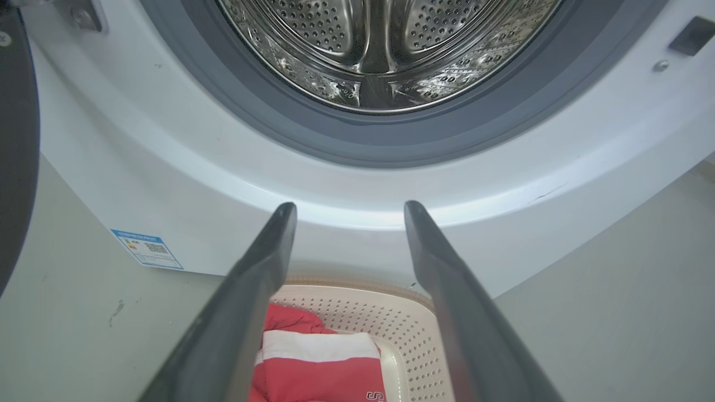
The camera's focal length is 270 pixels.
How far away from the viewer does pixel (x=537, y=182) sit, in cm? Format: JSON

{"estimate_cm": 27.5}

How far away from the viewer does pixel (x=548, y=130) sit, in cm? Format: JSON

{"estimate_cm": 23.7}

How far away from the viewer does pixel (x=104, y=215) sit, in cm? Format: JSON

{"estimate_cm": 33.8}

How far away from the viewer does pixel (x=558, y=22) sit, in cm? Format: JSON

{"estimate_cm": 21.3}

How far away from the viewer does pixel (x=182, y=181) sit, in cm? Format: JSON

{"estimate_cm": 27.8}

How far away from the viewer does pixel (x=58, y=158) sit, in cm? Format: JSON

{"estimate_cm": 26.1}

